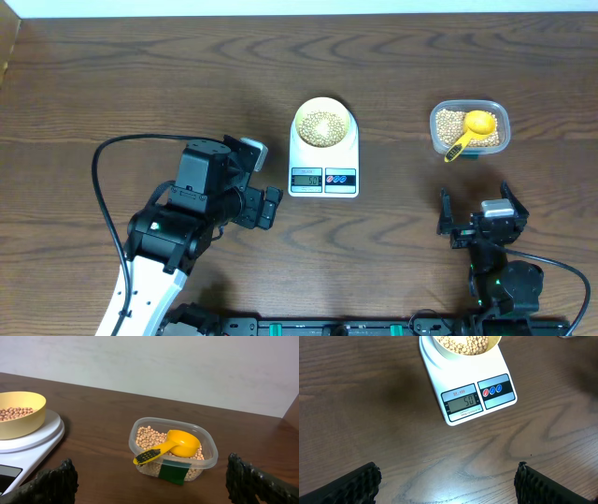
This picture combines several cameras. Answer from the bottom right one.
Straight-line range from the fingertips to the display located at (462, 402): 19.4 cm.
